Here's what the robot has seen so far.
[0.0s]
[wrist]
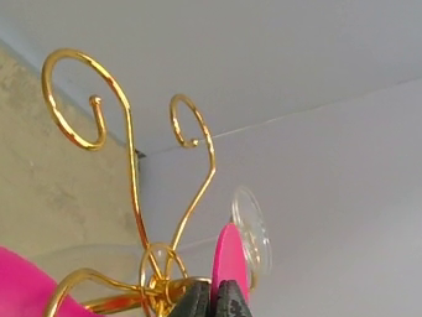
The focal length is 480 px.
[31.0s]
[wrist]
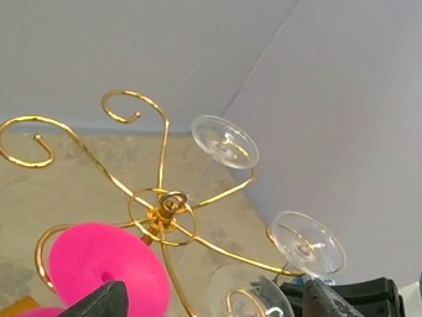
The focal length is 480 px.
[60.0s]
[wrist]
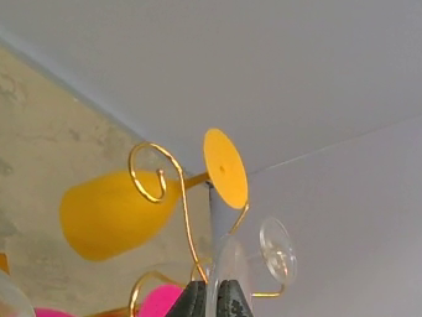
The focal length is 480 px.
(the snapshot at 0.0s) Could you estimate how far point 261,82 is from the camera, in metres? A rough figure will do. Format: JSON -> {"estimate_m": 0.85}
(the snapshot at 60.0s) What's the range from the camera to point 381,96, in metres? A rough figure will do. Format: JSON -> {"estimate_m": 0.92}
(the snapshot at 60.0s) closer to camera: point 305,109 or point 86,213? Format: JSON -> {"estimate": "point 86,213"}
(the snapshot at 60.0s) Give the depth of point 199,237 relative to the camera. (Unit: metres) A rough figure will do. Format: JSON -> {"estimate_m": 1.02}
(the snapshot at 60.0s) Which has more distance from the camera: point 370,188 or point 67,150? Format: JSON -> {"estimate": "point 370,188"}
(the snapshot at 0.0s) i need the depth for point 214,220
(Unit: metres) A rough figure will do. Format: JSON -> {"estimate_m": 0.91}
